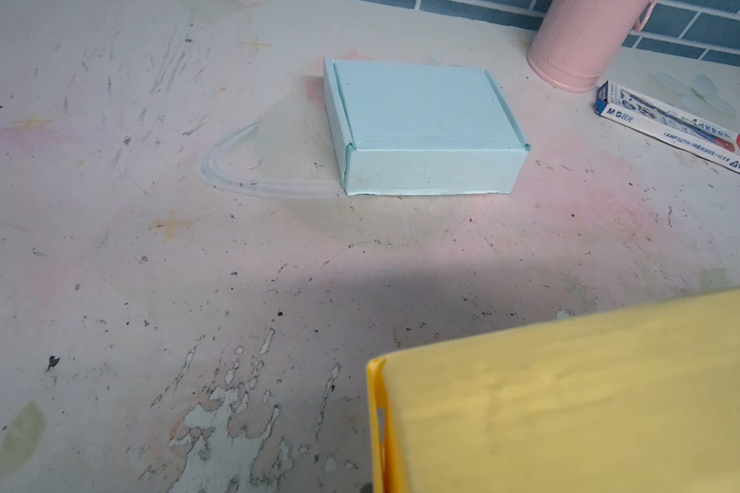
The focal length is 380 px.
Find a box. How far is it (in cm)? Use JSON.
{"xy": [427, 136], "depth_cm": 29.5}
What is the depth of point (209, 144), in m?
0.30
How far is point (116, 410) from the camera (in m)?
0.20
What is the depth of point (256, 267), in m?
0.26
